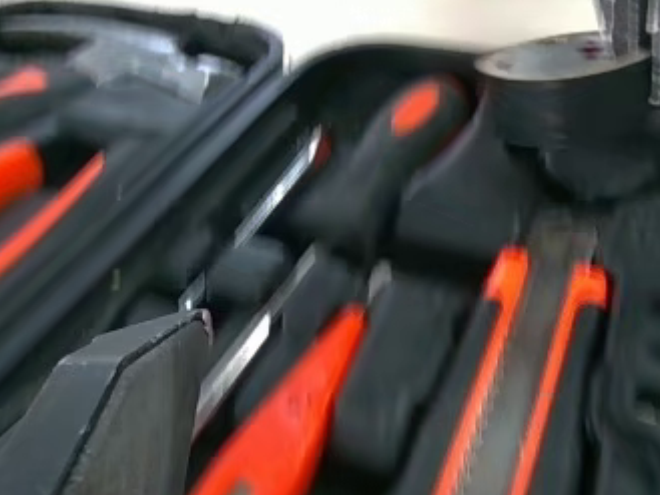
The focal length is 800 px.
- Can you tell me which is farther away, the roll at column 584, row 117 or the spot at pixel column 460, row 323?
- the roll at column 584, row 117
